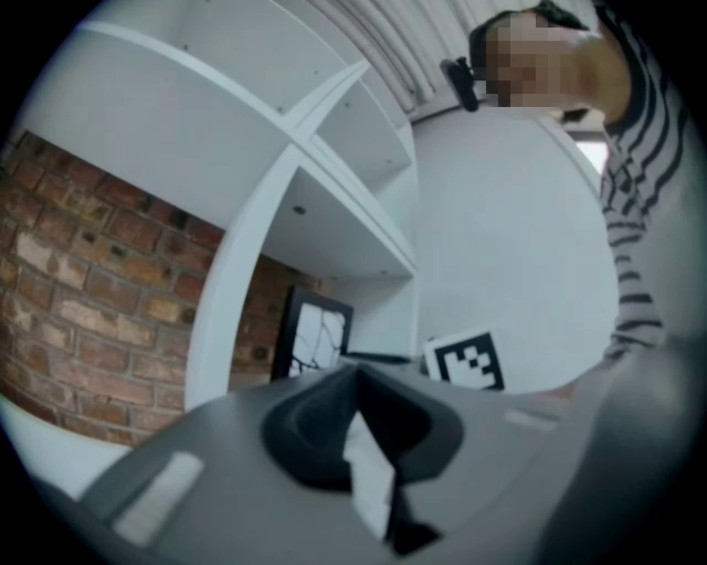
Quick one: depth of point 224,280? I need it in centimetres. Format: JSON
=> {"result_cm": 7.4}
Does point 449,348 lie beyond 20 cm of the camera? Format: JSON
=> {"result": false}
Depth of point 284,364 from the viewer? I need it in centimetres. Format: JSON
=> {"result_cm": 15.4}
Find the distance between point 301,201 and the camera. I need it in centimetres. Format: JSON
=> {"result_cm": 15.3}
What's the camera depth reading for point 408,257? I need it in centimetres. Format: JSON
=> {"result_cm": 27.4}
